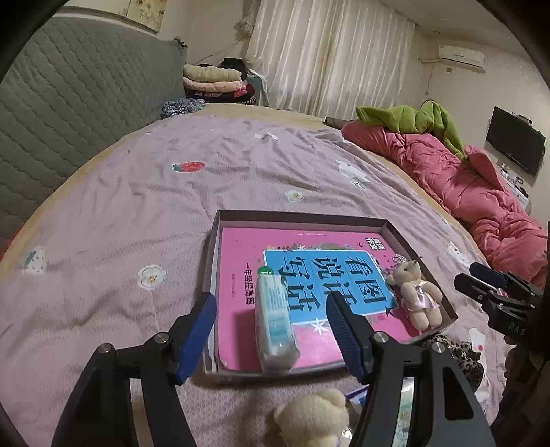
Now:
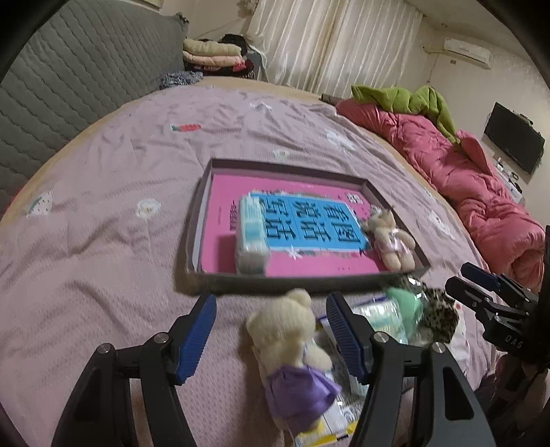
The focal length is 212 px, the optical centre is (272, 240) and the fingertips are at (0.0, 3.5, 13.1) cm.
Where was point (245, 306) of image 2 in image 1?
[271, 397]
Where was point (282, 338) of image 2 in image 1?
[315, 437]
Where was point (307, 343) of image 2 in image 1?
[340, 437]
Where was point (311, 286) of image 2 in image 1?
[341, 369]
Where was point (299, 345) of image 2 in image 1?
[332, 440]
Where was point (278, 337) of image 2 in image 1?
[311, 436]
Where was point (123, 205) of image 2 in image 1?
[122, 273]
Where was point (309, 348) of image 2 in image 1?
[342, 442]
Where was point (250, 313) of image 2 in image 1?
[277, 405]
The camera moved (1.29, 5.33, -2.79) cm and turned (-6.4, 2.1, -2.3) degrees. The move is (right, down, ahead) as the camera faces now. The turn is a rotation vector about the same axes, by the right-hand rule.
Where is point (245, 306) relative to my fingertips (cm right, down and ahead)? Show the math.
Same point in image 1: (271, 397)
Lens distortion: too large to triangulate
Depth ≈ 17.8 cm
Right of the camera ≈ -2.4 cm
Down from the camera ≈ 5.8 cm
From the fingertips = (right, down, depth) − fingertips = (-2.4, 5.8, 17.8) − (0.0, 3.5, 13.1) = (-2.4, 2.3, 4.7) cm
Between the fingers? no
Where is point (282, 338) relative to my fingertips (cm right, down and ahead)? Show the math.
Same point in image 1: (315, 437)
Lens distortion: too large to triangulate
Depth ≈ 13.6 cm
Right of the camera ≈ 0.7 cm
Down from the camera ≈ 6.8 cm
From the fingertips = (right, down, depth) − fingertips = (0.7, 6.8, 13.6) − (0.0, 3.5, 13.1) = (0.7, 3.3, 0.5) cm
Between the fingers? no
